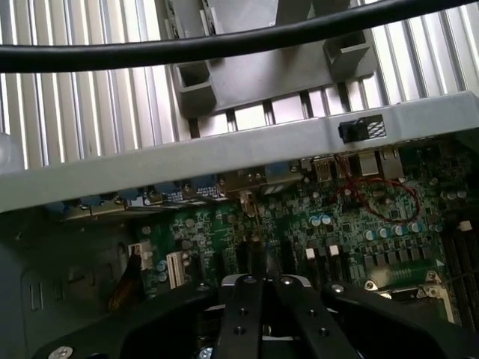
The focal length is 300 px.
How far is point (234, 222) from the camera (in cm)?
27.4
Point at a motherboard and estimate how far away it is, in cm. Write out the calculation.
Position in the image: (363, 220)
Edges: (136, 233), (470, 233)
Span in the image = 470 − 136 = 334 px
True span ≈ 30.1 cm
Depth = focal length × true span ÷ span in the image = 300 × 30.1 ÷ 334 = 27.0 cm
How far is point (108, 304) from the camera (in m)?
0.224
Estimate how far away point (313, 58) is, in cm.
30.4
